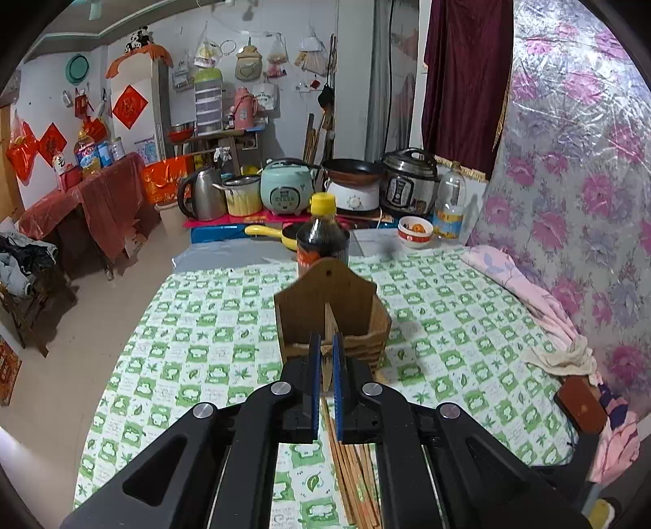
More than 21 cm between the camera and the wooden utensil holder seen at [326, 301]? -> Yes.
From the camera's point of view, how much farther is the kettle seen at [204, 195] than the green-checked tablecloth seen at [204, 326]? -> Roughly 43.0 cm.
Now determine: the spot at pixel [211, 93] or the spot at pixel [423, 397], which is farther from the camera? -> The spot at pixel [211, 93].
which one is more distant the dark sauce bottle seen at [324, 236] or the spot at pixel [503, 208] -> The spot at pixel [503, 208].
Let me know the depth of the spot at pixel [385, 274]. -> Roughly 63.0 cm.
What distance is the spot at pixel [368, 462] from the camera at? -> Roughly 25.9 cm.
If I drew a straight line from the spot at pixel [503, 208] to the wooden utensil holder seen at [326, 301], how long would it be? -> Roughly 66.3 cm.
